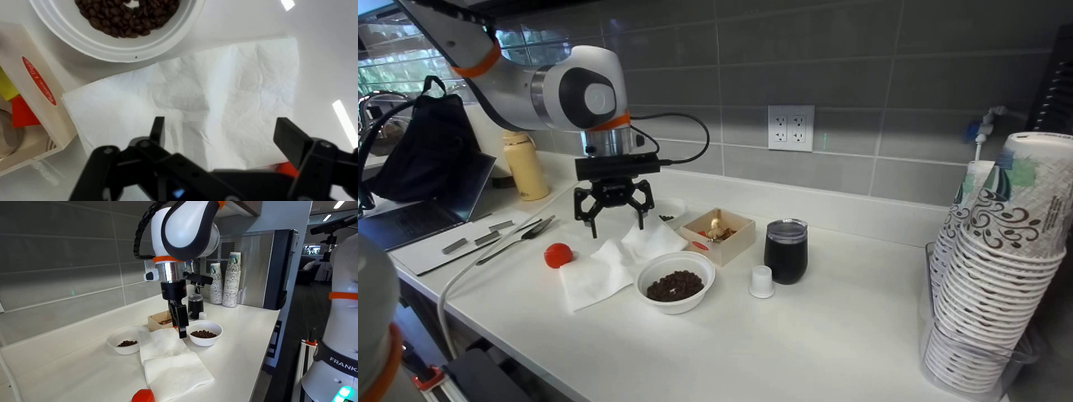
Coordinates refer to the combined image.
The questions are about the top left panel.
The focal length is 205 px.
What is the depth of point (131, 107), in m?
0.250
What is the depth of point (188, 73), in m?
0.246
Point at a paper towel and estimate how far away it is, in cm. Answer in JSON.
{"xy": [243, 83], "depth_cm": 25.9}
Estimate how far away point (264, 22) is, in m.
0.246
